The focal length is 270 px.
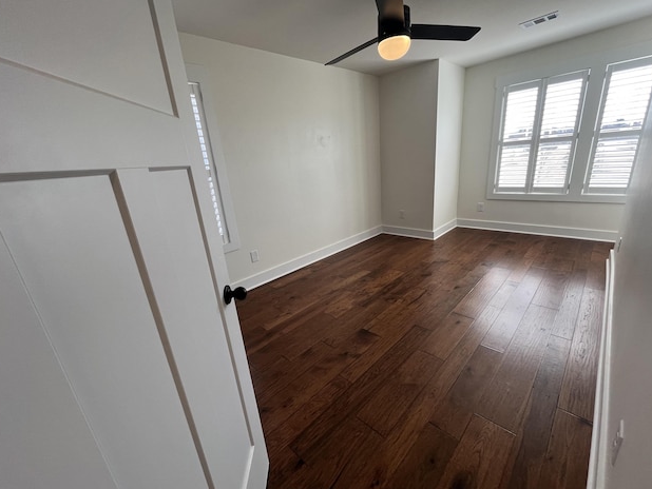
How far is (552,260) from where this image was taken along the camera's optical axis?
3022mm

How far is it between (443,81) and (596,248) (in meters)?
2.77

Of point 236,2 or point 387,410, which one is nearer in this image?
point 387,410

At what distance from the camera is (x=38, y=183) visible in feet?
1.12

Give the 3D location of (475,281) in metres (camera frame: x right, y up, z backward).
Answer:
(1.48, -0.37, -2.68)

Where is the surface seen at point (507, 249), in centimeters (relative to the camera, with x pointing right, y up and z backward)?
(231, -6, -344)

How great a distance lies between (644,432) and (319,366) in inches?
54.2

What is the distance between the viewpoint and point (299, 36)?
2.42 metres

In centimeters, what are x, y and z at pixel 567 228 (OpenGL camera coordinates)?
(322, 22, -363)

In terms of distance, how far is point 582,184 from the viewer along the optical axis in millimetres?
3442

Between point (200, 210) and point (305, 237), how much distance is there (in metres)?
2.66

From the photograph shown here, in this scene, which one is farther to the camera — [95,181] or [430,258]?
[430,258]

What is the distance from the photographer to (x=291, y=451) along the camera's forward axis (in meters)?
1.23

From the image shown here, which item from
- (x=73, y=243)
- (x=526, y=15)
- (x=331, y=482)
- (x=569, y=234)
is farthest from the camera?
(x=569, y=234)

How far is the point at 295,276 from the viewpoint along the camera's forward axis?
3.17m

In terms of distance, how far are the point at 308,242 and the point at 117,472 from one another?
3091mm

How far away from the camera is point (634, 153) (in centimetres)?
306

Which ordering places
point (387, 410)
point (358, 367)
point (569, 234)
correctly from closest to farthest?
1. point (387, 410)
2. point (358, 367)
3. point (569, 234)

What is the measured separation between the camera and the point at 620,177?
10.5 ft

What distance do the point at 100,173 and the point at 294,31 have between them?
2.56 m

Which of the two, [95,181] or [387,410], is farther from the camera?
[387,410]

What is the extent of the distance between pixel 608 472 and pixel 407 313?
1.35 metres

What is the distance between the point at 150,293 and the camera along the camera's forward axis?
20.9 inches
